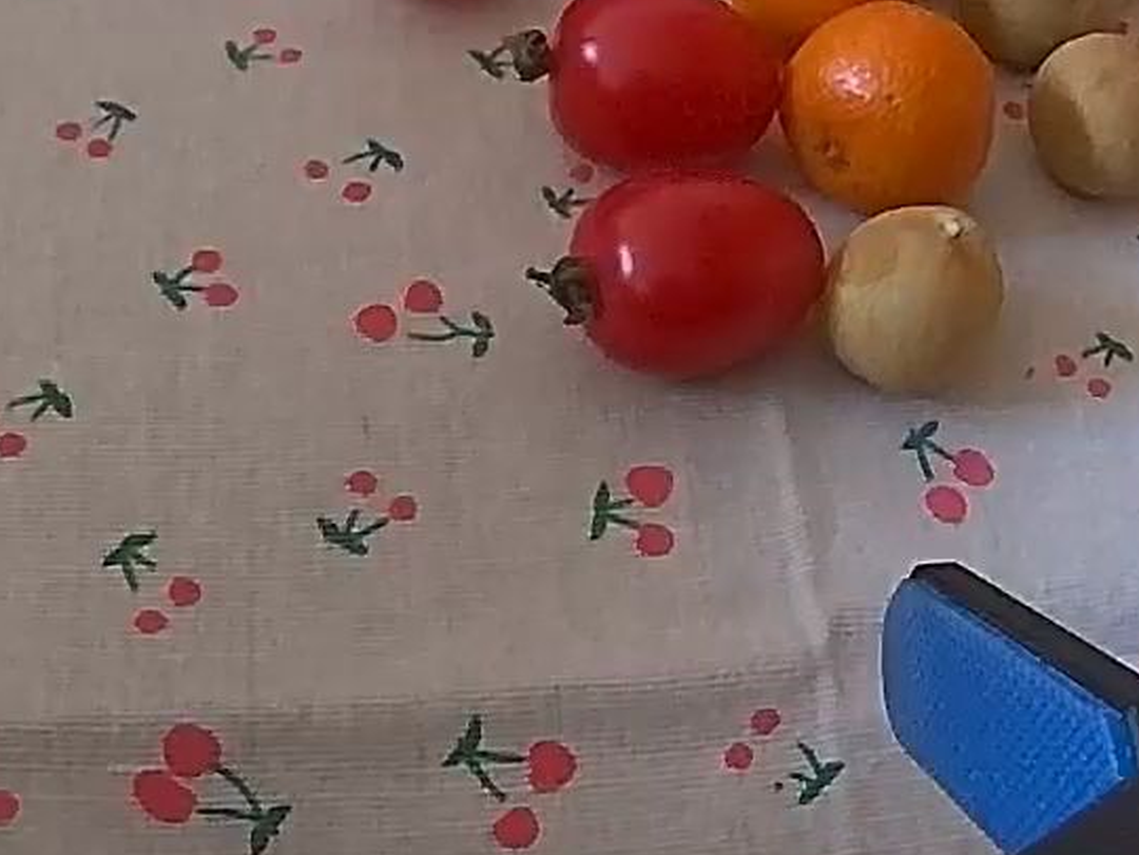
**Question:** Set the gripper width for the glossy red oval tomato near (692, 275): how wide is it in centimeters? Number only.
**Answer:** 3.2

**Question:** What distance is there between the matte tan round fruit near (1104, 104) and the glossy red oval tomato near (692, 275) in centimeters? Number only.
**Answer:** 8.1

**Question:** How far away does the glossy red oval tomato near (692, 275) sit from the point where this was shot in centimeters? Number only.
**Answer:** 20.7

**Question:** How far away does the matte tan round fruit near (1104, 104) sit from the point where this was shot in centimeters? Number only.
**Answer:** 23.2

